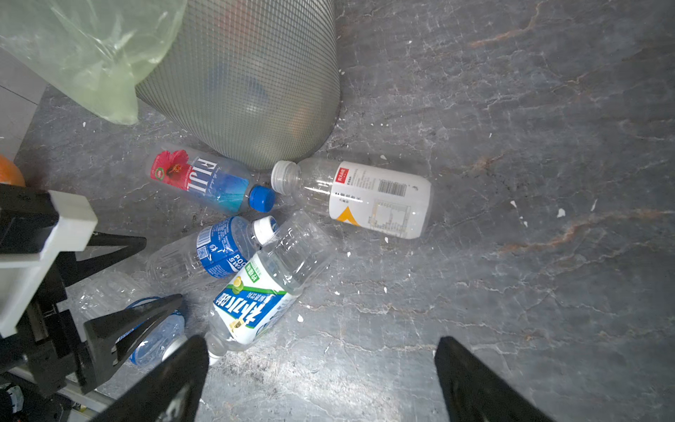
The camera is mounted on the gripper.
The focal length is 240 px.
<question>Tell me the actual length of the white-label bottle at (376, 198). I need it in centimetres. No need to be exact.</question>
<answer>19</answer>
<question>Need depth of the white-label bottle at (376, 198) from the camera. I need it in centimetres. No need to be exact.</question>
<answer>25</answer>
